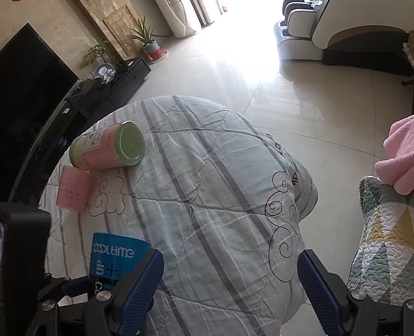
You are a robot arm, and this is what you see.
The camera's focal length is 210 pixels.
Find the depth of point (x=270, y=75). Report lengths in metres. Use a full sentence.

The distance from the camera to point (x=270, y=75) is 1.378m.

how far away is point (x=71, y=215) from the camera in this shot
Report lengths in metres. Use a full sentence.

Along the camera's viewing axis, point (x=71, y=215) is 0.334m out.

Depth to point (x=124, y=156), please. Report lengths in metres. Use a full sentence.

The camera is separated from point (x=124, y=156) by 0.289m.

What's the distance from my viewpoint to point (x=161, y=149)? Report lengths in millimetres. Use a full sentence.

Looking through the camera, point (x=161, y=149) is about 311mm away.

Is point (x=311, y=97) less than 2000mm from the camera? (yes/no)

Yes.

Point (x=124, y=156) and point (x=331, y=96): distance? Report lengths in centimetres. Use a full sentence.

Point (x=124, y=156) and point (x=331, y=96) are 128.2cm apart.

